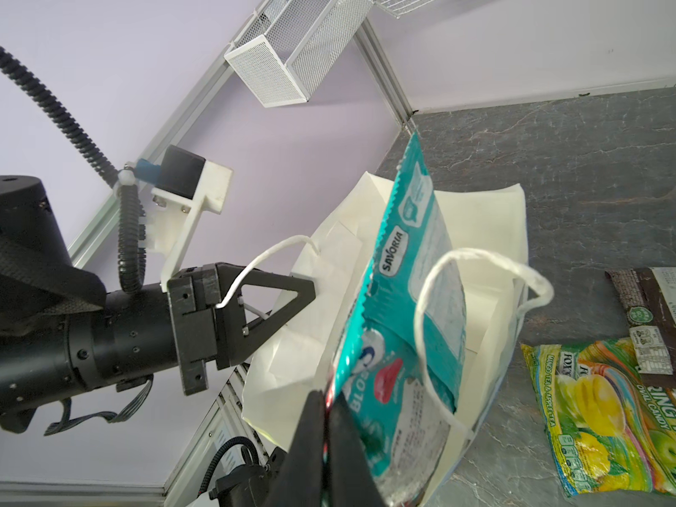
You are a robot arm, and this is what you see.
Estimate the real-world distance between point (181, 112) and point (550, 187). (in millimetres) 582 millimeters
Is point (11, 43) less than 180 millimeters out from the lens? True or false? False
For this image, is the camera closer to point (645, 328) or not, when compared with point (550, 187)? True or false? True
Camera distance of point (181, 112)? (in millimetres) 441 millimeters
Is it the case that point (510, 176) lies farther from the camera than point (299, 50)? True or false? True
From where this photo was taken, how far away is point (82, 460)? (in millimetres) 501 millimeters
